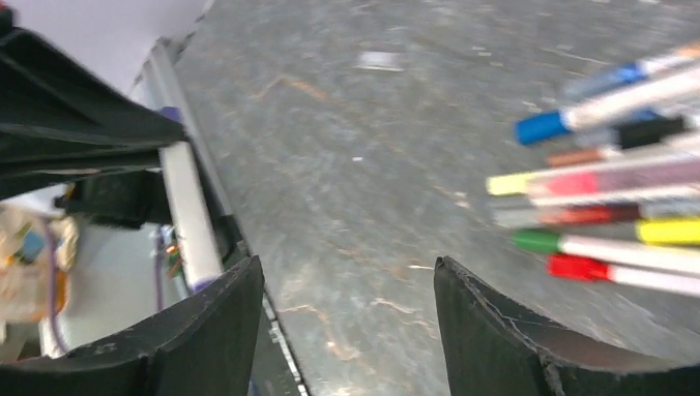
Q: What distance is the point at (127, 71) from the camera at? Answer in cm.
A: Depth: 71.6cm.
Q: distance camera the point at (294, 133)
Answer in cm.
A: 45.3cm from the camera.
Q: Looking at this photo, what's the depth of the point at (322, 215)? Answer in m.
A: Close to 0.409m.
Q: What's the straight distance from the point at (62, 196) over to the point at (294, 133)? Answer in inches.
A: About 8.8in apart.
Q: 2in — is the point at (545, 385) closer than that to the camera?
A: No
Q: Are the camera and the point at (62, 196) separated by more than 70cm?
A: No
